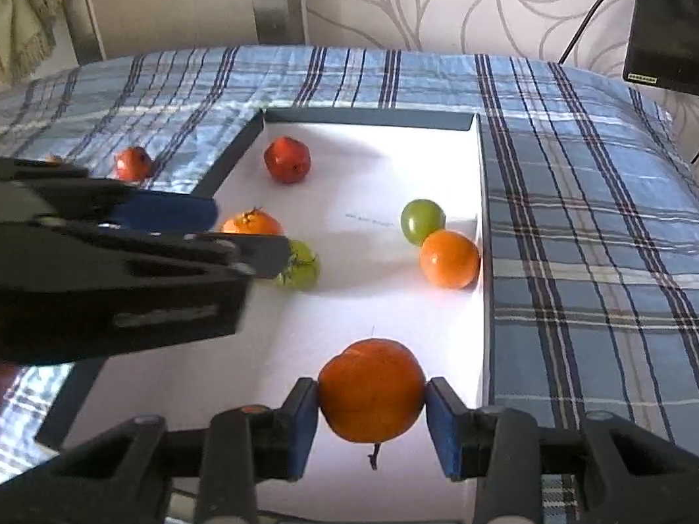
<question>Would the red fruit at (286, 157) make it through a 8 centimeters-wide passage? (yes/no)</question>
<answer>yes</answer>
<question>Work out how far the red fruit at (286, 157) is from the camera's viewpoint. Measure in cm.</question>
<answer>33.8</answer>
